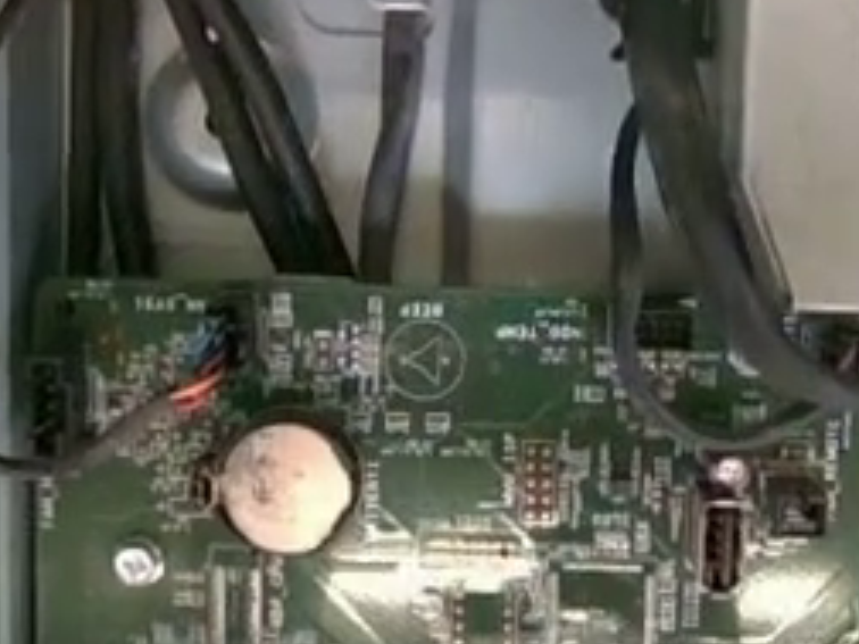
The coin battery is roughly 2.0 cm across.
